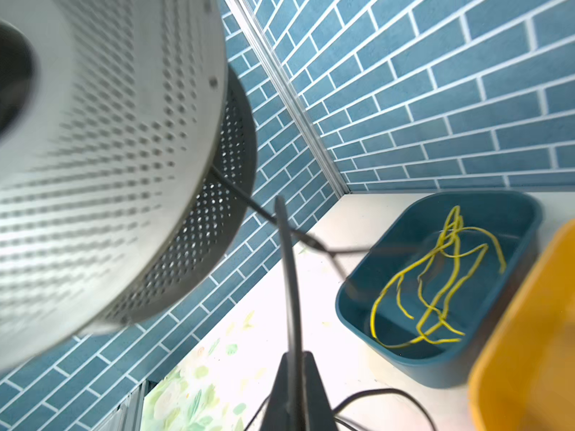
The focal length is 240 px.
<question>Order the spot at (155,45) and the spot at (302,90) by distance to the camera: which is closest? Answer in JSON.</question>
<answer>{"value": "spot at (155,45)"}</answer>
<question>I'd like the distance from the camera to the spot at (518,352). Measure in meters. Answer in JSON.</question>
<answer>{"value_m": 0.190}</answer>
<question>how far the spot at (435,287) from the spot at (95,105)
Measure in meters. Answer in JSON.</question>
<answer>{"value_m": 0.376}</answer>
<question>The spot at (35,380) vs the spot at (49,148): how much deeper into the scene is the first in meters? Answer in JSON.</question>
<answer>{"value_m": 0.429}</answer>
